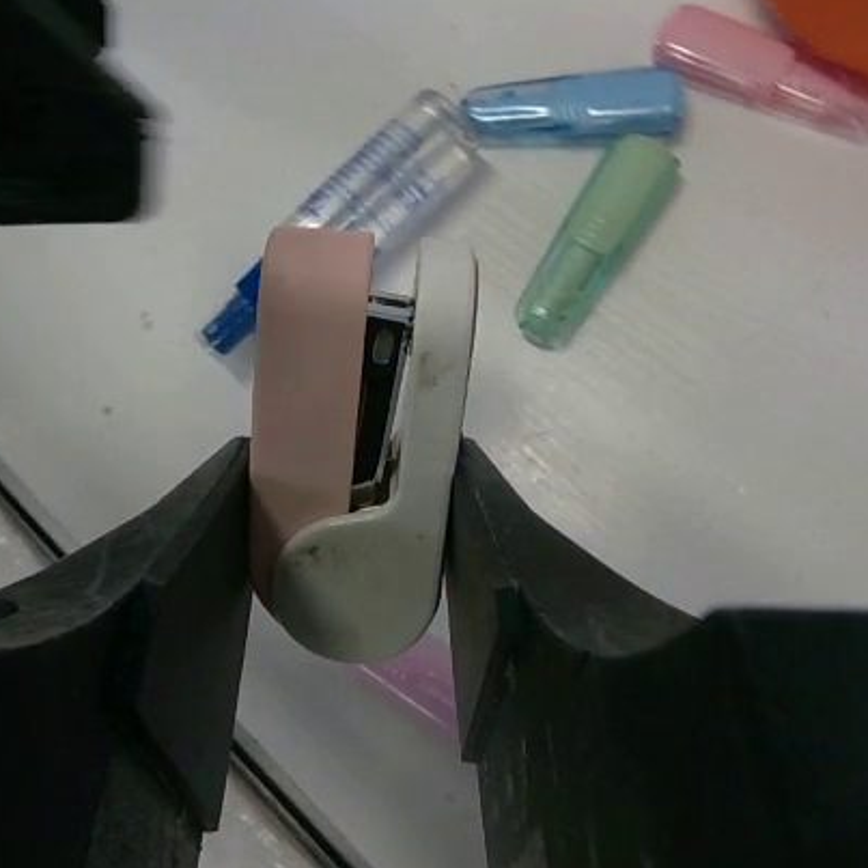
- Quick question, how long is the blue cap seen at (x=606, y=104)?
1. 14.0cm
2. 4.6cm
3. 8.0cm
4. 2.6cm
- 3
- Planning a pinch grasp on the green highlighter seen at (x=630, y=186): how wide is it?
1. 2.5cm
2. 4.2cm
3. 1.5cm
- 1
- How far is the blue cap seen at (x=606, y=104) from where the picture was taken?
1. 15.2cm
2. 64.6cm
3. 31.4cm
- 3
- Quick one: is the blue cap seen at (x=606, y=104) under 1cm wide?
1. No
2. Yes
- 1
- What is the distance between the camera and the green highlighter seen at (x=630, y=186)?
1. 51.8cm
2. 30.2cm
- 2
